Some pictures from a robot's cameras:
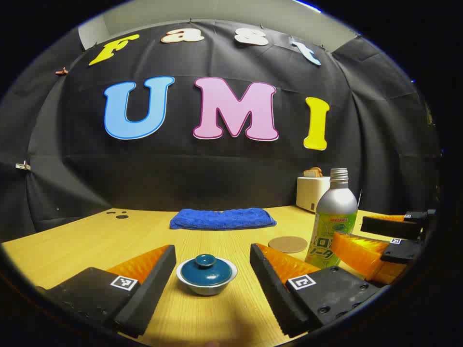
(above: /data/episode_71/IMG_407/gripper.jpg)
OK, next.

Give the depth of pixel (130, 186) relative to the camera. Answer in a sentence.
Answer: The camera is separated from pixel (130, 186) by 22.4 inches.
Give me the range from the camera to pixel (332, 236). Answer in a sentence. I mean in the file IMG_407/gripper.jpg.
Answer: As far as I can tell, pixel (332, 236) is 6.3 inches from the camera.
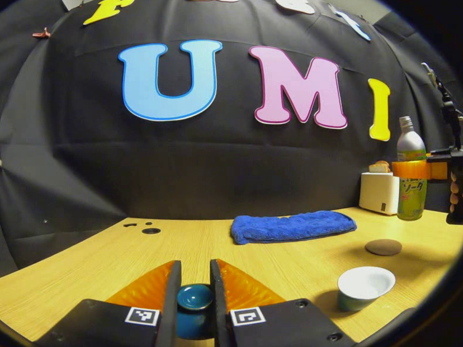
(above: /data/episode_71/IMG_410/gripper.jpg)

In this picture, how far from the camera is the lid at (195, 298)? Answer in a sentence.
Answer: The lid at (195, 298) sits 3.4 inches from the camera.
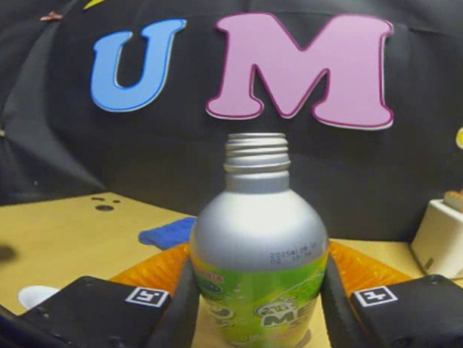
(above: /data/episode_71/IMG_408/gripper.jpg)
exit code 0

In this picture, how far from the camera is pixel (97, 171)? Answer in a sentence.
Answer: The depth of pixel (97, 171) is 26.1 inches.
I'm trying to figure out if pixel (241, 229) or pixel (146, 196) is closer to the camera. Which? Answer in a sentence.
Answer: For pixel (241, 229) versus pixel (146, 196), closer to the camera is pixel (241, 229).
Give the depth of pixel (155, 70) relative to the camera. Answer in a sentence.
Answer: In camera coordinates, pixel (155, 70) has a depth of 21.3 inches.
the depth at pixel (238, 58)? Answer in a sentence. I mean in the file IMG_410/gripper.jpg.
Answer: Measured from the camera, pixel (238, 58) is 20.6 inches away.
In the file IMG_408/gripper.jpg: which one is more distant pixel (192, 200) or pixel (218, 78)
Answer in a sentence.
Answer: Comparing how far pixel (192, 200) and pixel (218, 78) are from the camera, the farther is pixel (192, 200).
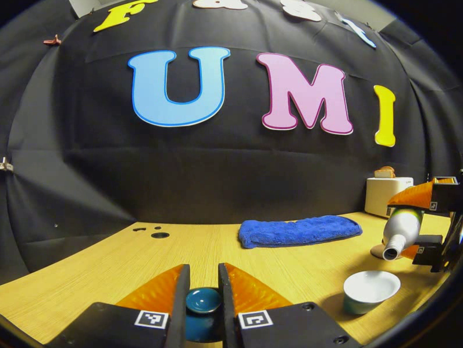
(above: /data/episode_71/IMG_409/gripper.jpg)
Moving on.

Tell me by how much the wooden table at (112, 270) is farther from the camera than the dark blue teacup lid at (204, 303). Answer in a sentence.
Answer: The distance from the camera to the wooden table at (112, 270) minus the distance to the dark blue teacup lid at (204, 303) comes out to 6.2 inches.
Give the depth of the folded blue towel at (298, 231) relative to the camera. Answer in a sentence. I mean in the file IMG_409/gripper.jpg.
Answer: The picture puts the folded blue towel at (298, 231) at a depth of 18.3 inches.
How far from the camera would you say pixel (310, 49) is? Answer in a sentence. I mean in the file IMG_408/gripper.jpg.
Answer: The camera is separated from pixel (310, 49) by 16.8 inches.
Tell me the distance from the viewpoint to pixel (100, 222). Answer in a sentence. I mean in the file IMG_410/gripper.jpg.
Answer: The range from the camera to pixel (100, 222) is 21.6 inches.
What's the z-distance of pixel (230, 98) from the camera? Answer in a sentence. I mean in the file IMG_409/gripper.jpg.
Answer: Pixel (230, 98) sits 21.4 inches from the camera.
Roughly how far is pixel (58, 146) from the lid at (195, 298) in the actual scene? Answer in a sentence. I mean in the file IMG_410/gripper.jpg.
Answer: Going straight from pixel (58, 146) to the lid at (195, 298) covers 28.4 inches.
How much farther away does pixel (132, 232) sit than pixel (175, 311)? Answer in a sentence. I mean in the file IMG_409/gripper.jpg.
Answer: The extra depth of pixel (132, 232) over pixel (175, 311) is 16.7 inches.
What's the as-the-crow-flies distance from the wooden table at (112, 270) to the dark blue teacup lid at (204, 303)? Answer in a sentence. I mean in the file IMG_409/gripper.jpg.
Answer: Between the wooden table at (112, 270) and the dark blue teacup lid at (204, 303), the distance is 10.8 inches.
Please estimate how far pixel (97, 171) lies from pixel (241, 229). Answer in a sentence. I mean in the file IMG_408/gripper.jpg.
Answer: A straight line from pixel (97, 171) to pixel (241, 229) would be 27.7 inches long.
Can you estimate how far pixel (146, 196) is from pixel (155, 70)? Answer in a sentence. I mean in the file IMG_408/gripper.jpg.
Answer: As the crow flies, pixel (155, 70) to pixel (146, 196) is 15.3 inches.
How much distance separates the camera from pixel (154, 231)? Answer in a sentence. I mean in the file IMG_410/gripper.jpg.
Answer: The camera is separated from pixel (154, 231) by 19.1 inches.
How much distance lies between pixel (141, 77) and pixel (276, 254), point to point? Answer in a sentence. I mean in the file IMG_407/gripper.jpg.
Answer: The 3D distance between pixel (141, 77) and pixel (276, 254) comes to 32.3 inches.
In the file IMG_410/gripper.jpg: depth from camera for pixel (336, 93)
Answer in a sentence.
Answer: Relative to the camera, pixel (336, 93) sits at a depth of 22.9 inches.
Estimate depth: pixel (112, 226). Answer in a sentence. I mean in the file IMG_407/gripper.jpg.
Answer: In camera coordinates, pixel (112, 226) has a depth of 15.0 inches.
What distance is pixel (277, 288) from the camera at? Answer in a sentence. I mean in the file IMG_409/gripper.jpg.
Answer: In camera coordinates, pixel (277, 288) has a depth of 9.3 inches.
